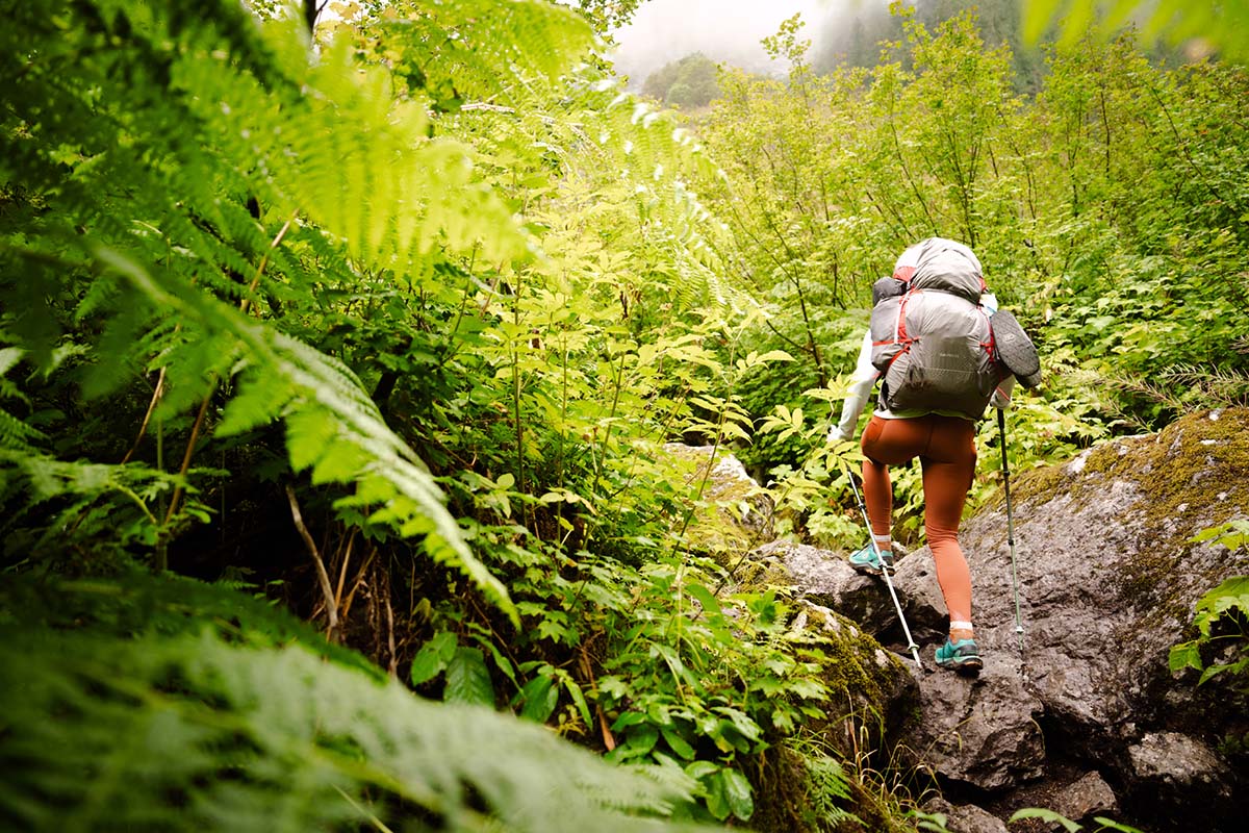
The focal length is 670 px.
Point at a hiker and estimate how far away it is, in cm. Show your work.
Pixel: (925, 418)
Edges: (925, 242), (941, 664)
Span in the image = √((941 − 925)² + (664 − 242)²) = 422 px
Physical span ≈ 161.6 cm
Distance = focal length × physical span ÷ span in the image = 670 × 161.6 ÷ 422 = 256.6 cm
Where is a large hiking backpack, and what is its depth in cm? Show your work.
Pixel: (937, 336)
Edges: (933, 410), (942, 240)
Span in the image = √((942 − 933)² + (410 − 240)²) = 170 px
Physical span ≈ 62.5 cm
Distance = focal length × physical span ÷ span in the image = 670 × 62.5 ÷ 170 = 246.3 cm
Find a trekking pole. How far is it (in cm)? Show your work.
Pixel: (1011, 524)
Edges: (1000, 408), (1020, 661)
Span in the image = √((1020 − 1000)² + (661 − 408)²) = 254 px
Physical span ≈ 106.9 cm
Distance = focal length × physical span ÷ span in the image = 670 × 106.9 ÷ 254 = 282.0 cm
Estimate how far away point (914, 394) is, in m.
2.46
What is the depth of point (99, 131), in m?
0.97
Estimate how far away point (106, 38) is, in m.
0.92
